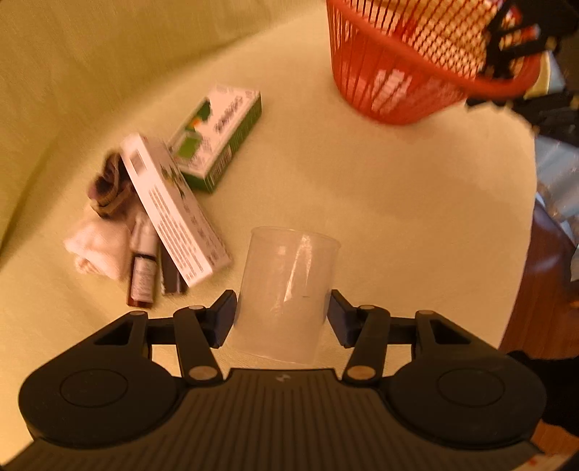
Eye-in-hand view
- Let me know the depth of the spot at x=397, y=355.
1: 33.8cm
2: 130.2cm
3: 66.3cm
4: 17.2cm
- 4: 17.2cm
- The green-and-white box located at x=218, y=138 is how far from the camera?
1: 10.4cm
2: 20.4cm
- 2: 20.4cm
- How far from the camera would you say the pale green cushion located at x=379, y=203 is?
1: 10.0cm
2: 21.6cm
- 2: 21.6cm
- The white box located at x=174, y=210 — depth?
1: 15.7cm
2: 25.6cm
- 1: 15.7cm
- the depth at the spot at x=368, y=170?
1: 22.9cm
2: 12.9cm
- 1: 22.9cm
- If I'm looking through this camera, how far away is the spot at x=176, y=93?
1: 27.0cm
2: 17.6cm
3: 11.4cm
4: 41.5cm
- 1: 27.0cm
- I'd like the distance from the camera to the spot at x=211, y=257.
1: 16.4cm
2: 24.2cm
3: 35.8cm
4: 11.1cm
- 1: 16.4cm
